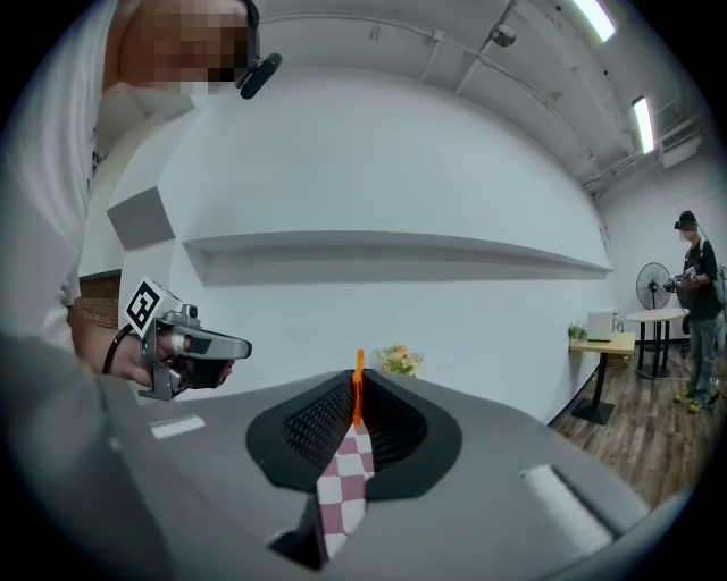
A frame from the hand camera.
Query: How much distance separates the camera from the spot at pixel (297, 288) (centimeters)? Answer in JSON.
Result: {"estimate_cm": 66}
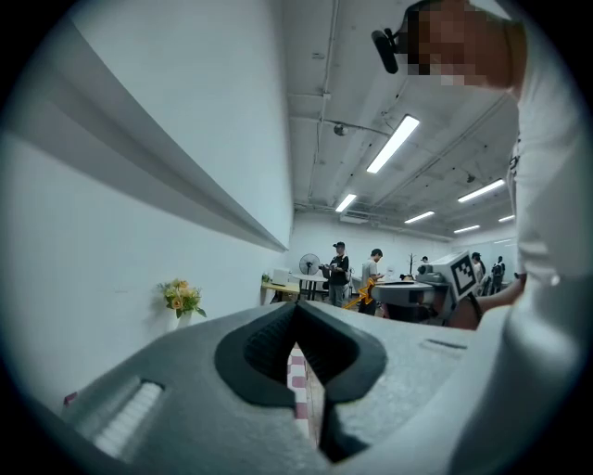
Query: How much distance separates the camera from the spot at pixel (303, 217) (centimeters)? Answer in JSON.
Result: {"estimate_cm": 502}
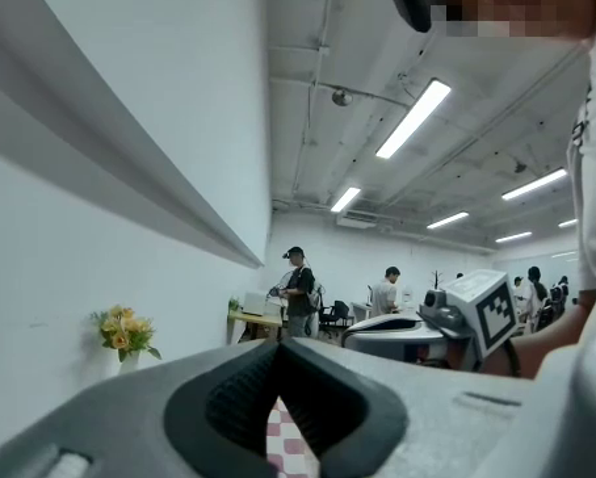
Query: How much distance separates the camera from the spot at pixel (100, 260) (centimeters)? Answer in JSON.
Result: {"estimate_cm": 38}
